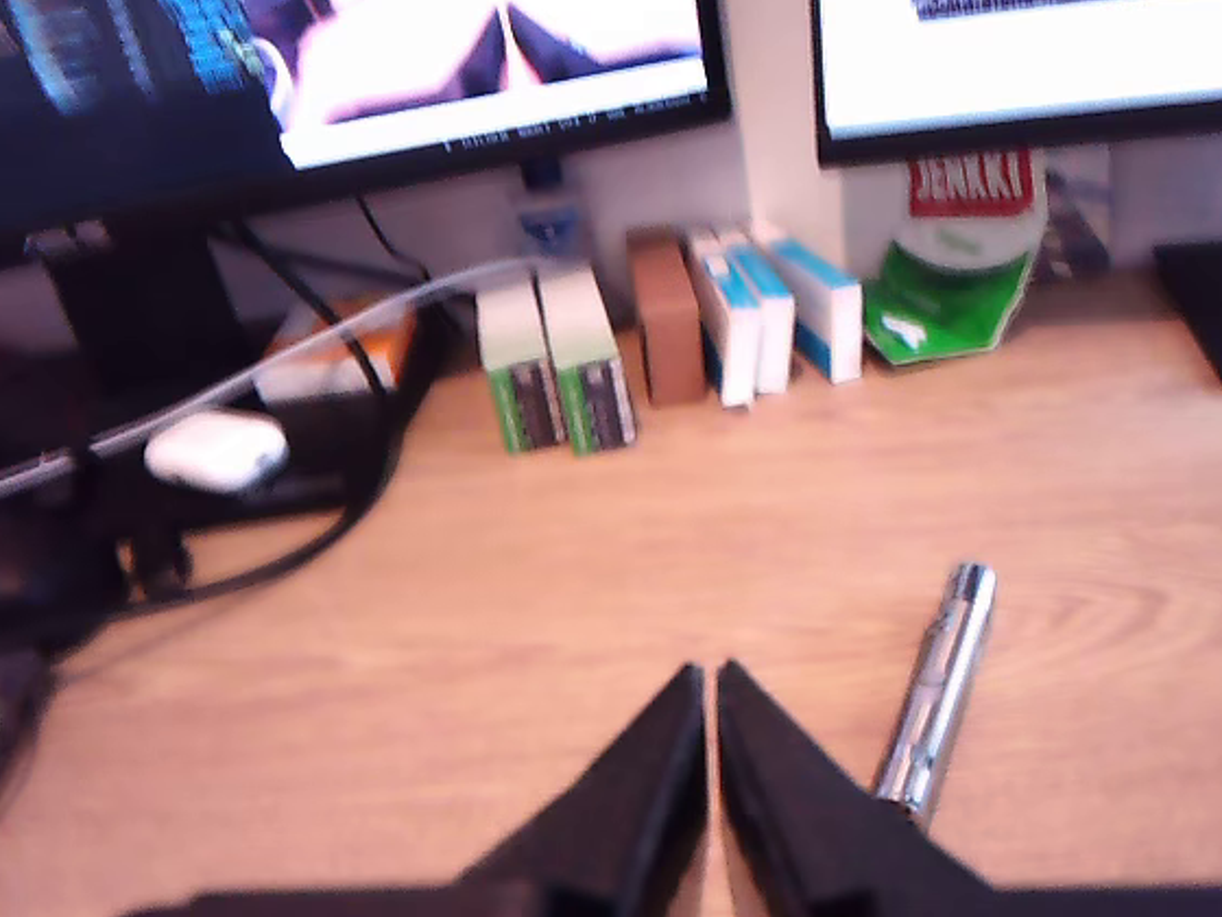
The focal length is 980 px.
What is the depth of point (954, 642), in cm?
31.0
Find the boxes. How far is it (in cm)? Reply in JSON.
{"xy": [684, 335], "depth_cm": 49.4}
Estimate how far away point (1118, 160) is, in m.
0.565
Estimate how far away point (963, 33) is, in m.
0.433
